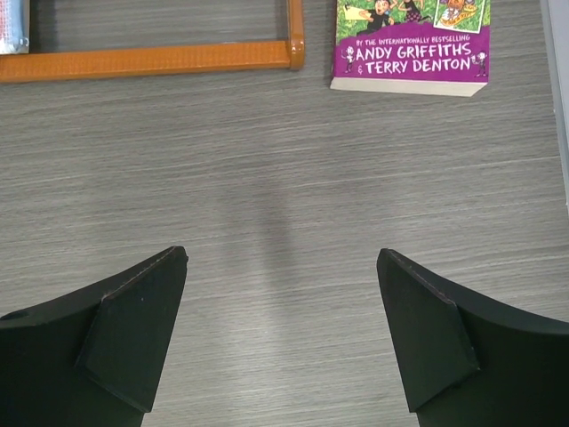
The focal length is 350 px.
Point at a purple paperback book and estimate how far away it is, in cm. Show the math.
Pixel: (413, 44)
Edges: (335, 45), (489, 48)
Size in the image = √((489 - 335)² + (48 - 45)²) = 154 px
Real size ≈ 12.7 cm
Distance = focal length · real size / size in the image = 350 · 12.7 / 154 = 28.9 cm
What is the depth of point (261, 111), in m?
0.31
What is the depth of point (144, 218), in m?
0.30
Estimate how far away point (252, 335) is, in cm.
30.0
